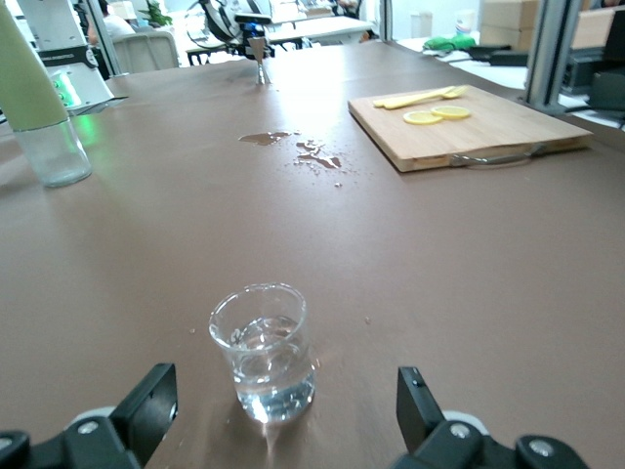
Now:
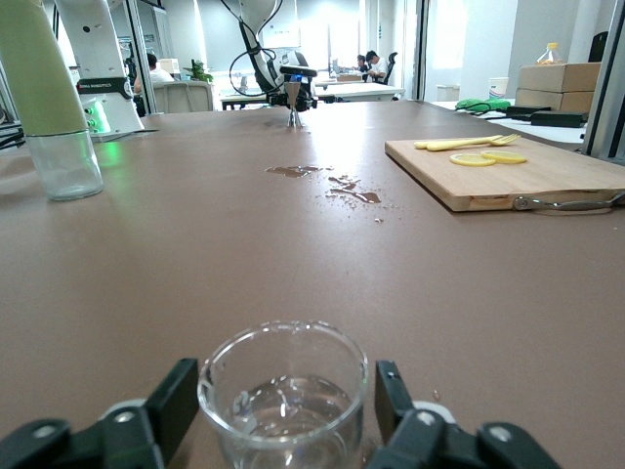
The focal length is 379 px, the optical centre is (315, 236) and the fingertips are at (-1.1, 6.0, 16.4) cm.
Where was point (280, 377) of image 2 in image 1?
[257, 319]
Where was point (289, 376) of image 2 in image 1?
[262, 318]
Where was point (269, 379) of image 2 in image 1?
[251, 321]
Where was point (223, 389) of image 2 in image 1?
[223, 328]
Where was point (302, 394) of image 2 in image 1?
[271, 328]
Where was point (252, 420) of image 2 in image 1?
[244, 346]
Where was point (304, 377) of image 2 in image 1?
[271, 317]
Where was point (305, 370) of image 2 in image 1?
[271, 313]
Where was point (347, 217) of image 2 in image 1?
[311, 184]
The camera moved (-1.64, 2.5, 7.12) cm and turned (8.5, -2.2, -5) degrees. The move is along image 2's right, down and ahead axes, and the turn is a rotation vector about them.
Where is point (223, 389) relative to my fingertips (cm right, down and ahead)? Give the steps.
In image 1: (223, 328)
Lens distortion: small
Without the rotation = (223, 328) rotated by (-8.5, 2.2, 5) degrees = (224, 381)
Parallax in y = 381 − 389 = -8 px, too small to triangulate
Estimated depth ≈ 15.6 cm
Right of the camera = (x − centre x) × depth ÷ focal length = (223 − 315) × 15.6 ÷ 379 = -3.8 cm
Down from the camera = (y − centre y) × depth ÷ focal length = (389 − 236) × 15.6 ÷ 379 = 6.3 cm
From the fingertips = (right, down, depth) − fingertips = (-3.8, 6.3, 15.6) − (-1.1, 6.0, 16.4) = (-2.7, 0.3, -0.8) cm
Would closing now pinch that exact spot? maybe
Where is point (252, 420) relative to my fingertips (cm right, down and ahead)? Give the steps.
In image 1: (244, 346)
Lens distortion: small, but the shift is too small to rely on once the turn is undone
Estimated depth ≈ 15.5 cm
Right of the camera = (x − centre x) × depth ÷ focal length = (252 − 315) × 15.5 ÷ 379 = -2.6 cm
Down from the camera = (y − centre y) × depth ÷ focal length = (420 − 236) × 15.5 ÷ 379 = 7.5 cm
From the fingertips = (right, down, depth) − fingertips = (-2.6, 7.5, 15.5) − (-1.1, 6.0, 16.4) = (-1.5, 1.5, -0.9) cm
Would closing now pinch that exact spot? maybe
